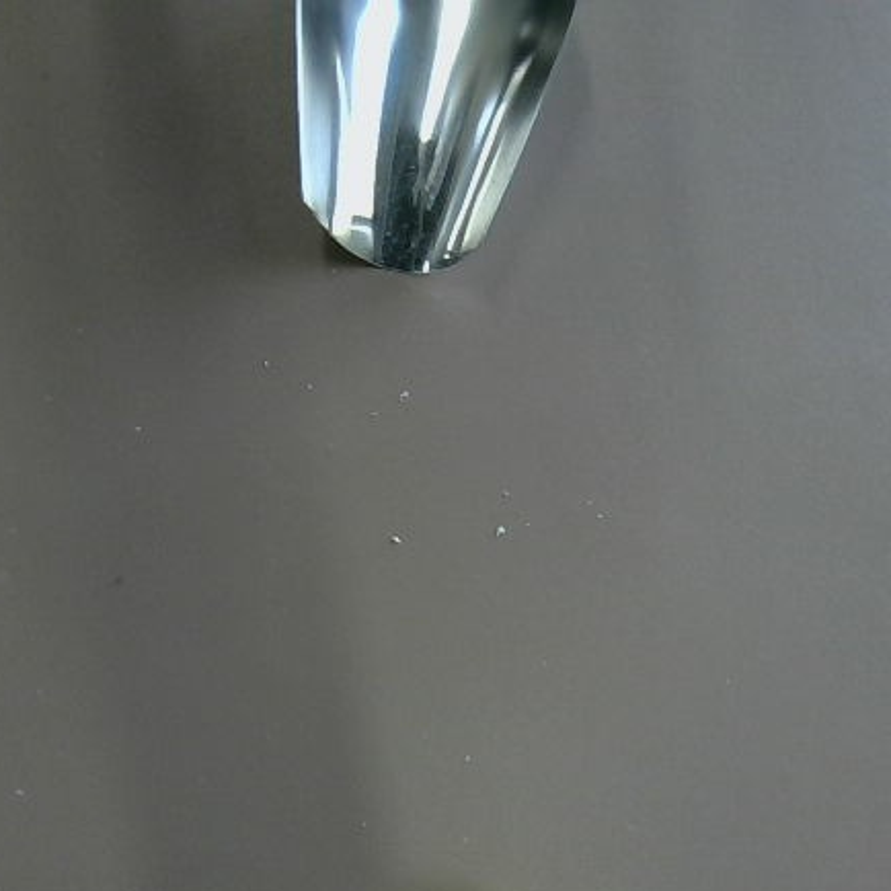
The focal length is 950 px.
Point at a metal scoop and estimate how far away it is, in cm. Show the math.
Location: (421, 91)
Edge pixels: (300, 136), (526, 136)
Apparent size = 526 − 300 = 226 px
Actual size ≈ 7.9 cm
Distance = focal length × actual size ÷ apparent size = 950 × 7.9 ÷ 226 = 33.2 cm
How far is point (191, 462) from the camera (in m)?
0.36
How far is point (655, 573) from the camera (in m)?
0.36
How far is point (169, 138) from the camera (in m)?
0.36
